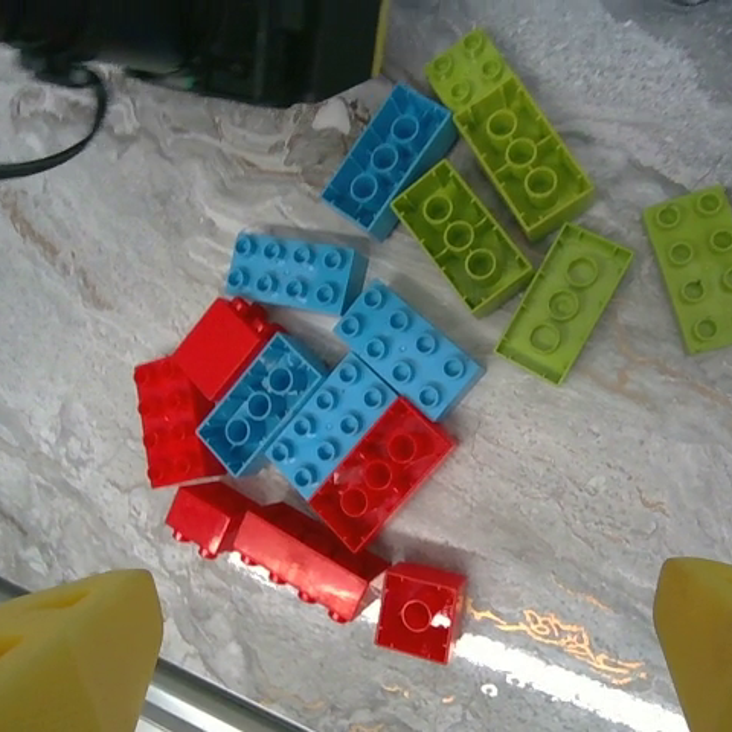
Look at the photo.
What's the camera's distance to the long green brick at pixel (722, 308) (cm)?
23.4 centimetres.
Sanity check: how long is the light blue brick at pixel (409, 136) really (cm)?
around 6.4 centimetres
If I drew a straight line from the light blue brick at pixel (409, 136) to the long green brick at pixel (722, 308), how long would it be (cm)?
About 15.4 centimetres, straight-line.
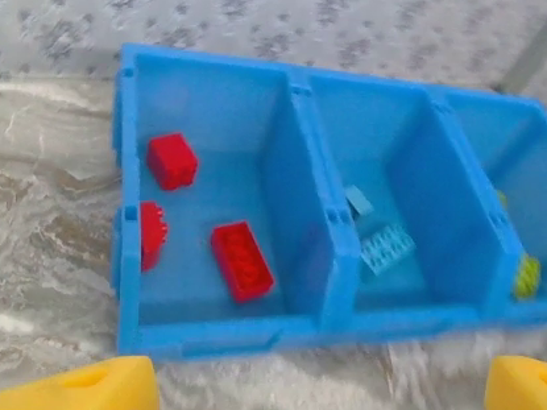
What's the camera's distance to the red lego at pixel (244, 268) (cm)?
43.2 centimetres.
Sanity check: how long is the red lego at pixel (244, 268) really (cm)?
around 6.9 centimetres
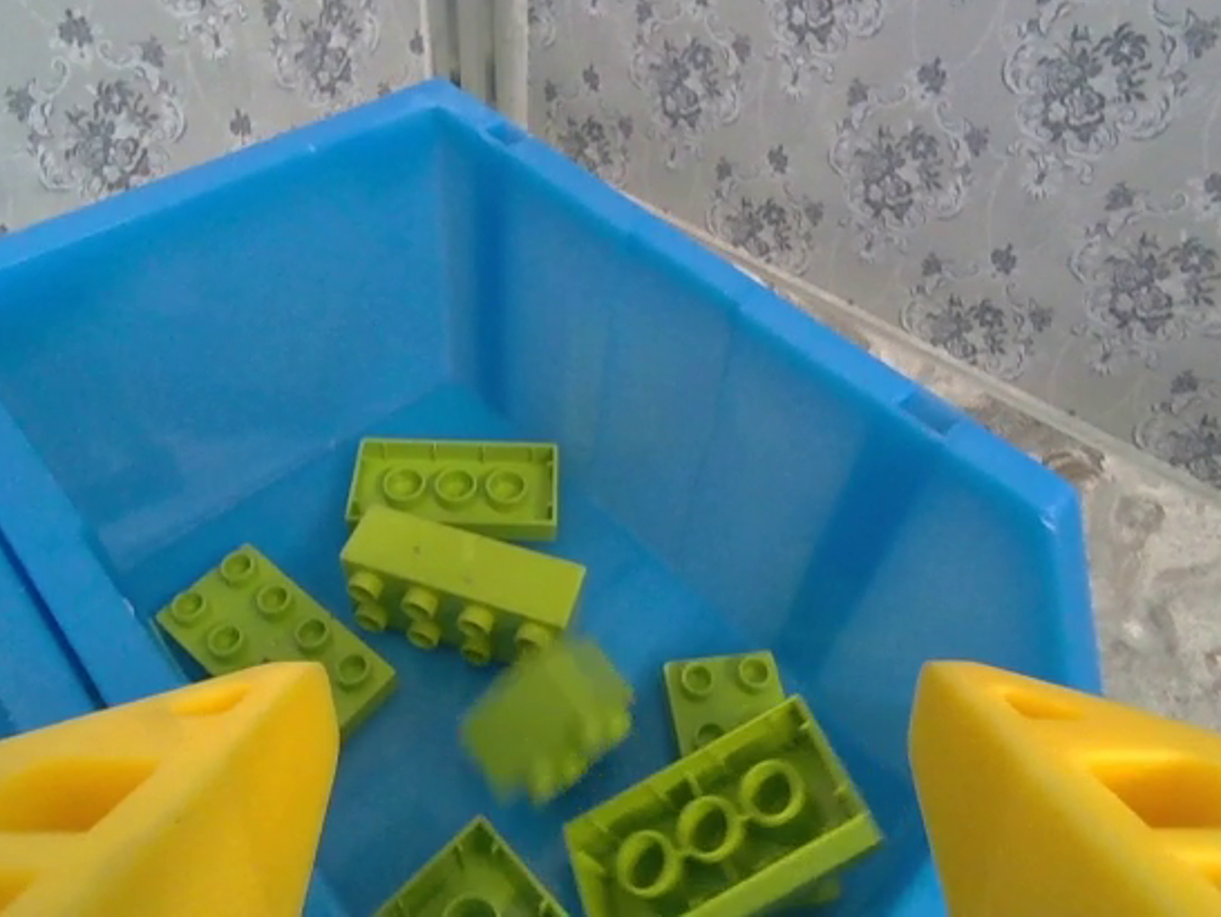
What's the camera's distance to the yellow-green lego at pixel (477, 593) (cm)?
23.0 centimetres.
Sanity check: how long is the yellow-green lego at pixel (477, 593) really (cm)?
around 6.3 centimetres
